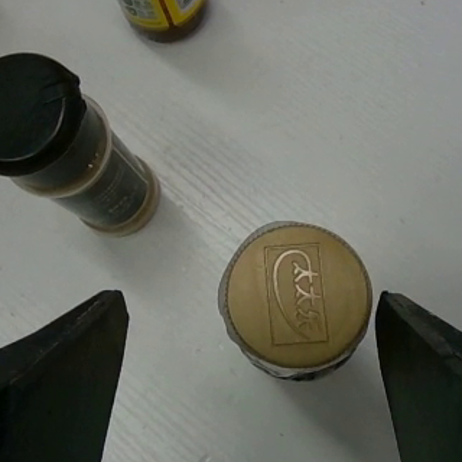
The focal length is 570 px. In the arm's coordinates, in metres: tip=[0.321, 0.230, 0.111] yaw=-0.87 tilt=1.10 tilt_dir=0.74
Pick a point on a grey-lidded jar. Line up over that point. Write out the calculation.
Grey-lidded jar: at (29, 126)
Going straight down, the gripper lands at: (247, 303)
Error right in the image ≈ -0.066 m
Error up in the image ≈ 0.053 m
Image right, in the arm's axes = (cos(yaw), sin(yaw)) = (cos(-0.87), sin(-0.87)) = (0.645, -0.764)
Image up, in the arm's axes = (-sin(yaw), cos(yaw)) = (0.764, 0.645)
Move = error right × image right + error up × image up = -0.066 × (0.645, -0.764) + 0.053 × (0.764, 0.645) = (-0.002, 0.085) m
Goal = tip + move = (0.321, 0.230) + (-0.002, 0.085) = (0.319, 0.315) m
Distance to move = √((-0.002)² + 0.085²) = 0.085 m
Lined up before moving (within 0.02 m)? 0.085 ≥ 0.02, so no
